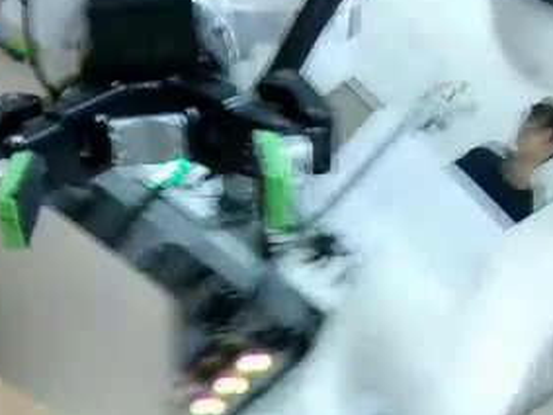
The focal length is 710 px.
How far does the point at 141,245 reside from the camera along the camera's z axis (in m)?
1.644

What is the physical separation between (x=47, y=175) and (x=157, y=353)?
19.28 inches

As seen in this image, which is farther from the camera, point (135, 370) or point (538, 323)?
point (135, 370)

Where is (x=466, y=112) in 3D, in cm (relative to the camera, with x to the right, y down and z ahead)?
(84.2, -43.0, 306.6)

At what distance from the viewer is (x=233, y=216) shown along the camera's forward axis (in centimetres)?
189.5

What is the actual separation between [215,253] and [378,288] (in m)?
1.008

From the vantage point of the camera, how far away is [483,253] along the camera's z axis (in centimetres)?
188.8

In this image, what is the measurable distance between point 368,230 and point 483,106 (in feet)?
4.591

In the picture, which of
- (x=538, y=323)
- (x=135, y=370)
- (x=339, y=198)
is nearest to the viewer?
(x=538, y=323)

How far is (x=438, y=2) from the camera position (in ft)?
9.903

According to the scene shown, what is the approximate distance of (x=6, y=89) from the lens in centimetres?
151.9

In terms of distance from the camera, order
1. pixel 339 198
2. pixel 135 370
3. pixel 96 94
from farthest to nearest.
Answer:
pixel 339 198, pixel 135 370, pixel 96 94

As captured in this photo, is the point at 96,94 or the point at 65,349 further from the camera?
the point at 65,349

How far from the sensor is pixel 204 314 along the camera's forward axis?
178.3 centimetres

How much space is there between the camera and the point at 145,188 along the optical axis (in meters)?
1.617

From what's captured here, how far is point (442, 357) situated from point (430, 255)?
4.343 feet

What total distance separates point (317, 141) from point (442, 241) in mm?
1690

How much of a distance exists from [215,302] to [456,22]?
189.6 centimetres

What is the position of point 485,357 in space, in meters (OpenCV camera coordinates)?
(0.188, 0.127, 0.603)

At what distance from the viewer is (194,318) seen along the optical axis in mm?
1800

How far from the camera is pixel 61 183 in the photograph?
28.1cm

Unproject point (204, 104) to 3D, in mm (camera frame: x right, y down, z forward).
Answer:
(-29, -43, 295)
